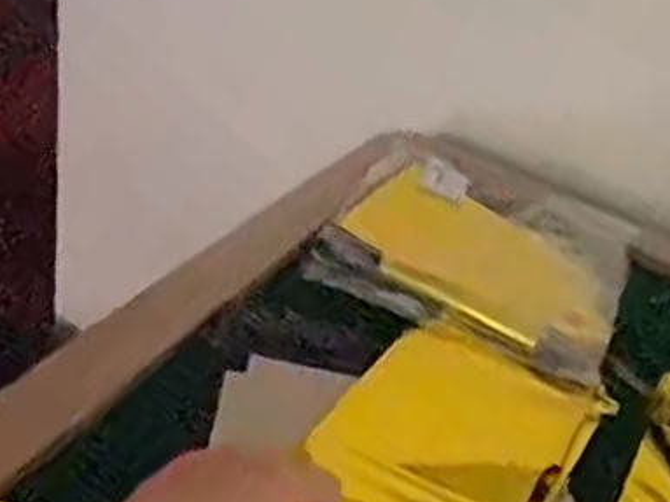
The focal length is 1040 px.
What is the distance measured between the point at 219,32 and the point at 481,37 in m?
0.230

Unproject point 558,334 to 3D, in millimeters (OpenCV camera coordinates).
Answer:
(157, 59, 733)

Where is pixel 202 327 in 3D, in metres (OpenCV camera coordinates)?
(-0.091, 0.053, 0.707)

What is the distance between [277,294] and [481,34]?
9.92 inches

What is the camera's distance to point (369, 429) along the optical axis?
24.88 inches

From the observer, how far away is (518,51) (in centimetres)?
80.3

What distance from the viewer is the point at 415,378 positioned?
2.197 ft

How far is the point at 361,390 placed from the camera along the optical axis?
655 millimetres

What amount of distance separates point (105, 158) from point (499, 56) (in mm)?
330

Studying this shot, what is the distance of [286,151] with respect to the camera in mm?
747

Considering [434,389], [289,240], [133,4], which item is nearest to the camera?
[133,4]

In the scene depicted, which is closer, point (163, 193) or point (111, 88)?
point (111, 88)

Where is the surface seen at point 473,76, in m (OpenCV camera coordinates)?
(0.106, -0.134, 0.800)

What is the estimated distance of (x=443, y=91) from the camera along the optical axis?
79.7cm

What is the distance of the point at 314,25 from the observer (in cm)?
70.5

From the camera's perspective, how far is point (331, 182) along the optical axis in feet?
2.649

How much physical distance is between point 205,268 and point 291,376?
114 mm

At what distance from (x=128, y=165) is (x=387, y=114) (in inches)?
8.82

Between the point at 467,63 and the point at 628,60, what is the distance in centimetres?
13.3

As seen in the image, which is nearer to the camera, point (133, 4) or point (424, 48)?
point (133, 4)

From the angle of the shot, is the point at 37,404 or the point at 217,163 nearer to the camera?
the point at 37,404

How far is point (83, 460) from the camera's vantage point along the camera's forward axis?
62.9 cm

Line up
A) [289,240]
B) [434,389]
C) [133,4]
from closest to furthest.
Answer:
[133,4] → [434,389] → [289,240]
